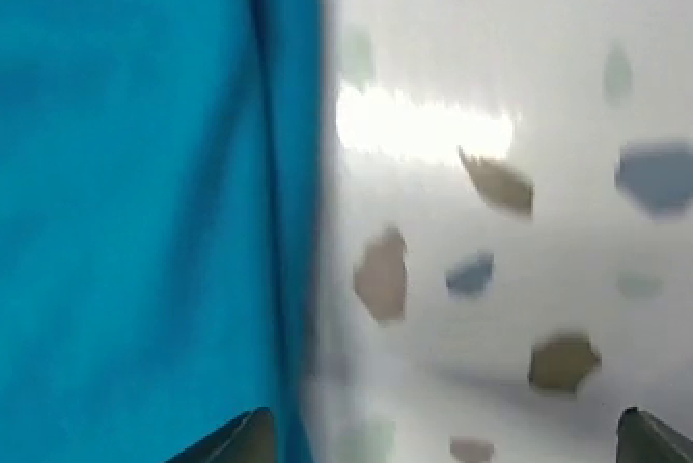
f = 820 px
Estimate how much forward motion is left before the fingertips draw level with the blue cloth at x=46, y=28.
5.9 cm.
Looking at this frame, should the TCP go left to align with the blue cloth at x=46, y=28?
Yes.
